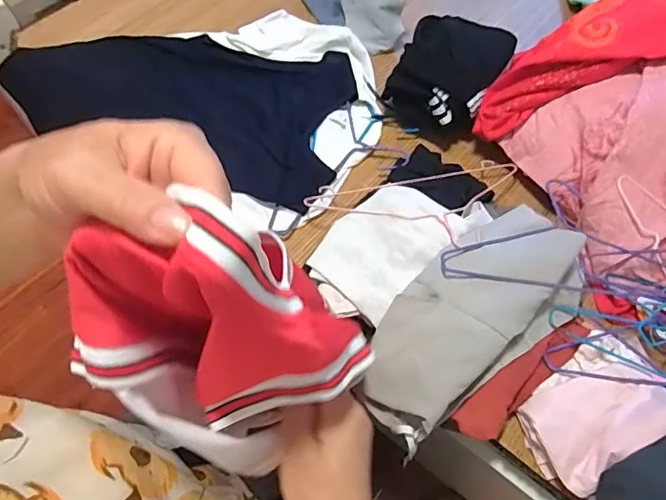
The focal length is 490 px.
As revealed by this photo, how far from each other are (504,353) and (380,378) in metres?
0.167

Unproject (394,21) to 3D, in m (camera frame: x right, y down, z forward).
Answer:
(0.120, -0.440, 0.960)

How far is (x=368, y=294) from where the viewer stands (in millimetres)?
669

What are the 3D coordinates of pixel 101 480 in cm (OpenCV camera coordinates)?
(-14.1, 14.1, 29.9)

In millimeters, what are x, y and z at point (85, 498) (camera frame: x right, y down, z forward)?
(-144, 145, 284)

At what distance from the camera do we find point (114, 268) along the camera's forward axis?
22.3cm

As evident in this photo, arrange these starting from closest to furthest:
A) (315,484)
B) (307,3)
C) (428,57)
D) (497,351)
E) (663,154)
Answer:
(315,484)
(497,351)
(663,154)
(428,57)
(307,3)

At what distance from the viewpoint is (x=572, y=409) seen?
2.021ft

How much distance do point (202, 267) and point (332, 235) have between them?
55.2cm

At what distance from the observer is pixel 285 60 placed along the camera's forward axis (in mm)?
972

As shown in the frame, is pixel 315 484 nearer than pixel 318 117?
Yes

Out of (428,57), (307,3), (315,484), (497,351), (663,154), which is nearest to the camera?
(315,484)

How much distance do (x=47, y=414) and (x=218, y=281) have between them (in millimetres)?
224

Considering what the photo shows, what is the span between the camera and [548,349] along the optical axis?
0.658 m

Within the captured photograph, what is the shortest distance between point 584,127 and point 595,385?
0.403 metres

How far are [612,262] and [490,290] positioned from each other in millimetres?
253

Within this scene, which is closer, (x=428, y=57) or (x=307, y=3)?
(x=428, y=57)

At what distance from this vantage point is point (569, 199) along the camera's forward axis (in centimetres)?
79.1

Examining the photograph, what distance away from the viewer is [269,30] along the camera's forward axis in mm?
1006

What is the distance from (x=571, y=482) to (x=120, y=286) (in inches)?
24.00

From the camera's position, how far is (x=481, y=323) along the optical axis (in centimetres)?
60.2

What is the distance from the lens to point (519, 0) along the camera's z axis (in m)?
1.086

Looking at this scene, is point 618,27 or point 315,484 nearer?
point 315,484
